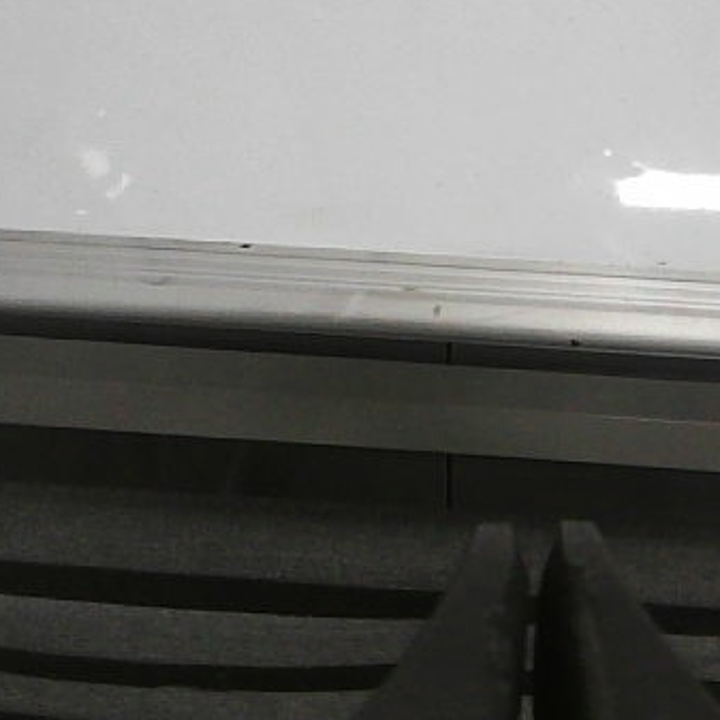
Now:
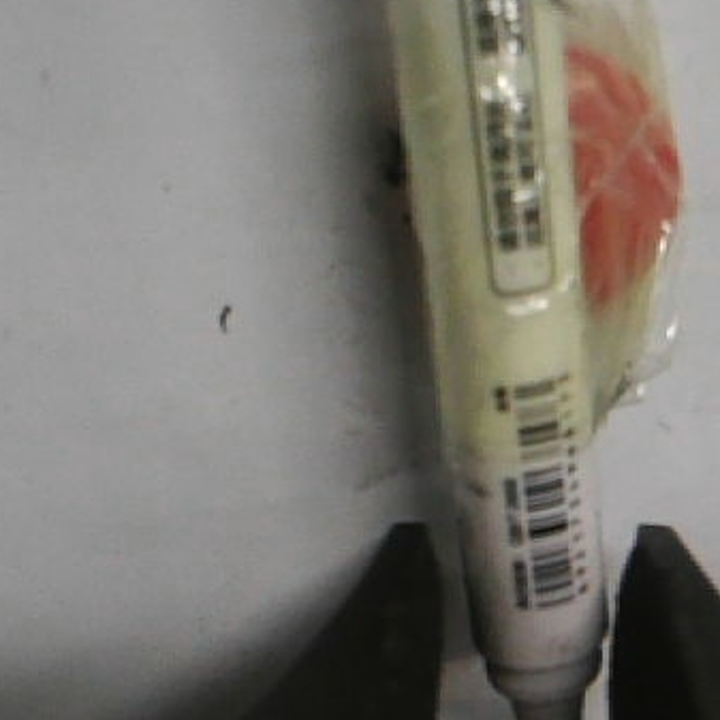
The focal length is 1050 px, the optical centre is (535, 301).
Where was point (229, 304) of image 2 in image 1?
out of view
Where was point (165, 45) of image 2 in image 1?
out of view
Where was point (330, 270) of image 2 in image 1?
out of view
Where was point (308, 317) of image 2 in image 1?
out of view
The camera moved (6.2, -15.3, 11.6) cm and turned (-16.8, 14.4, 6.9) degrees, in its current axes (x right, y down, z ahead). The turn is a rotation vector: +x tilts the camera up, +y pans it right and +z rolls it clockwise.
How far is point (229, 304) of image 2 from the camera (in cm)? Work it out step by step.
Same point in image 1: out of view, so can't triangulate
Depth by eye ≈ 11.5 cm
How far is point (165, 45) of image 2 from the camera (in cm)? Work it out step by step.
Same point in image 1: out of view, so can't triangulate
Depth by eye ≈ 10.6 cm
